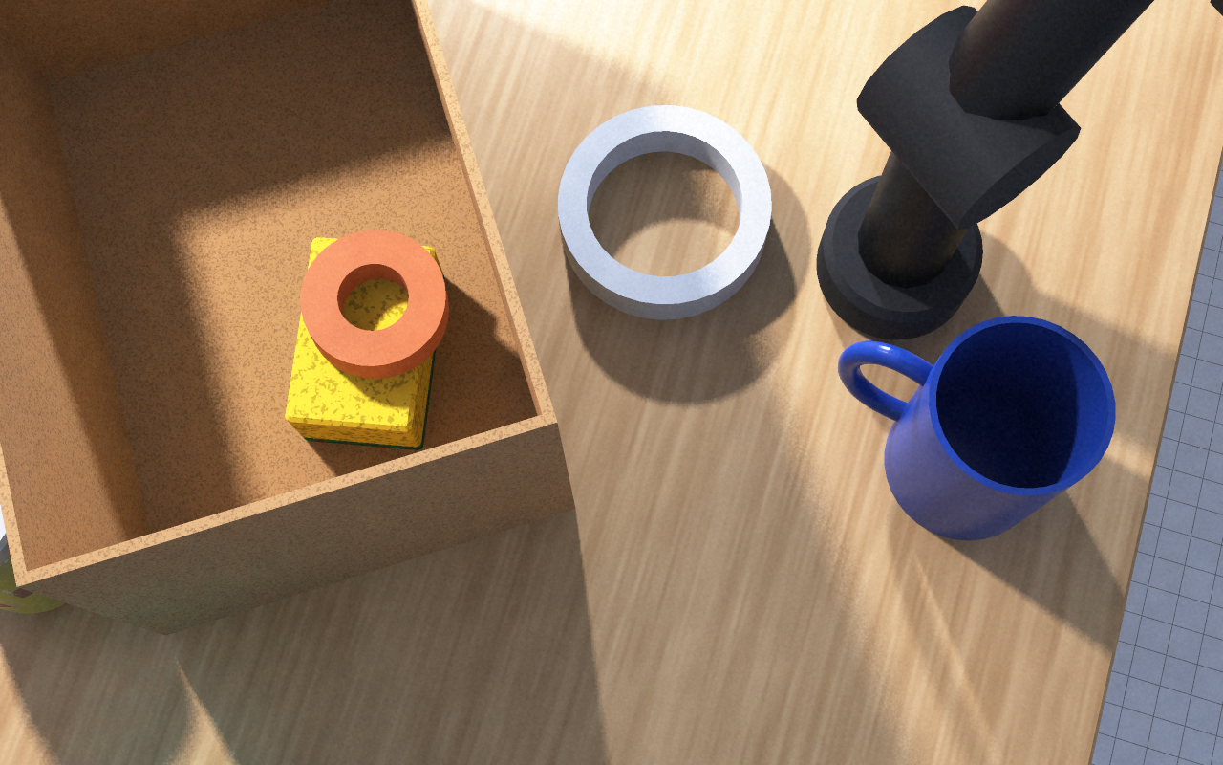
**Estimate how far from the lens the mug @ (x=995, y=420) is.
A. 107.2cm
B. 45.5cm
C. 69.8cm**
C.

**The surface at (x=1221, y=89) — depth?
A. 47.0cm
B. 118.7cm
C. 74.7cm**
C.

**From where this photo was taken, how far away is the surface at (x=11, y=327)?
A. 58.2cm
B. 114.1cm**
A.

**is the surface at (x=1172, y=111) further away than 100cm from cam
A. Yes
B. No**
B.

